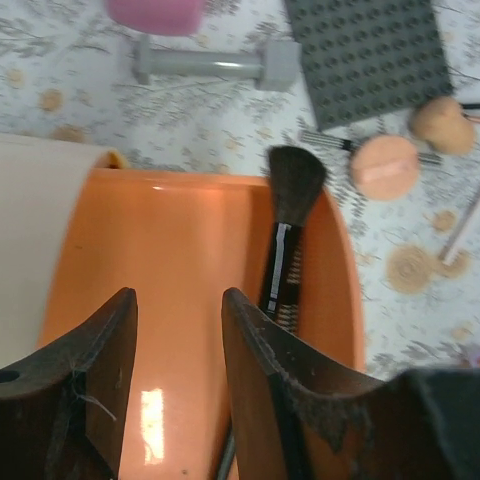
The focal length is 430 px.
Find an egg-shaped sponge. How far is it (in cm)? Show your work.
Location: (443, 124)
Edges: (424, 103), (459, 155)
Apparent span = √((459 − 424)² + (155 − 103)²) = 63 px
True span ≈ 5.6 cm
Depth = focal length × true span / apparent span = 430 × 5.6 / 63 = 38.2 cm
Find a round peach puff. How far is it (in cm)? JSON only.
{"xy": [385, 167], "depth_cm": 37.7}
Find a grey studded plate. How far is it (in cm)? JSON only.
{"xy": [365, 55], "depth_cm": 38.1}
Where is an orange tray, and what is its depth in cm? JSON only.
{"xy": [154, 240], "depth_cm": 21.3}
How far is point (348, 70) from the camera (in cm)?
38.2
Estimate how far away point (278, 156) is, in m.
0.188
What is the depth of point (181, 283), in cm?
21.5
